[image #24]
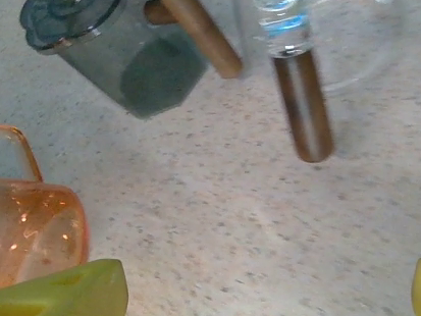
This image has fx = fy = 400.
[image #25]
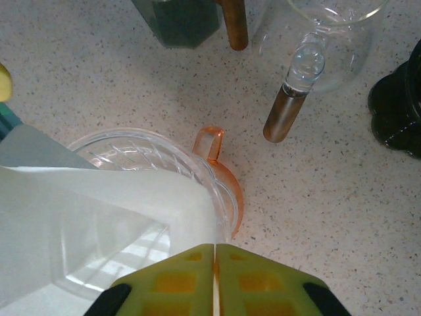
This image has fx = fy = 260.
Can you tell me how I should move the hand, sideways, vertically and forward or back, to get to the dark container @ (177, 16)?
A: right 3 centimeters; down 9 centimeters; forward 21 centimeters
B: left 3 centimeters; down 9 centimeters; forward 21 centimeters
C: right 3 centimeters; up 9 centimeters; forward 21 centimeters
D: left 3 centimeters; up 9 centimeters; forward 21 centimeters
D
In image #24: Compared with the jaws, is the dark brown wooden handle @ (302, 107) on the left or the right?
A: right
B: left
A
